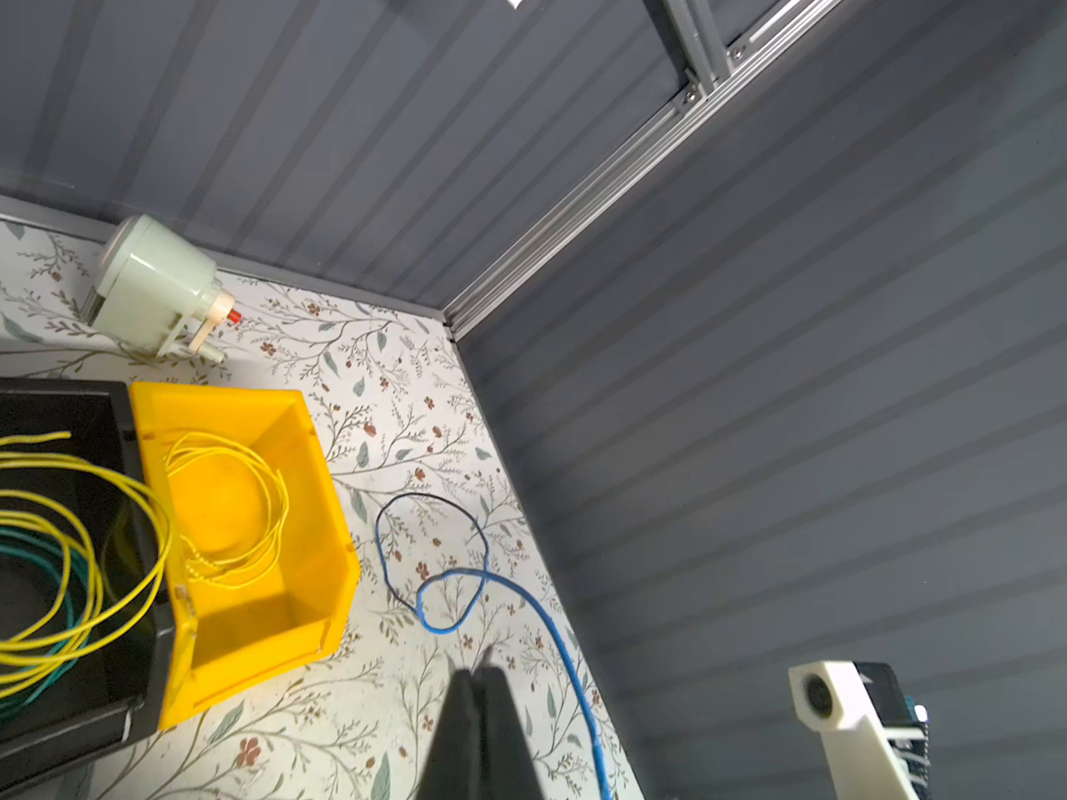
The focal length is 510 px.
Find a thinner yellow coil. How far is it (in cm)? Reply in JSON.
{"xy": [229, 519], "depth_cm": 38.5}
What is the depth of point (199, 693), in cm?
28.9
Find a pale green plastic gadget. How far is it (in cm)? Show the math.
Pixel: (153, 293)
Opposite edges: (146, 353), (186, 241)
Size in the image = √((186 − 146)² + (353 − 241)²) = 119 px
Actual size ≈ 8.9 cm
Distance from the camera = focal length × actual size / size in the image = 510 × 8.9 / 119 = 38.1 cm
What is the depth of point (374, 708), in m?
0.40
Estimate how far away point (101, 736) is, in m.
0.25
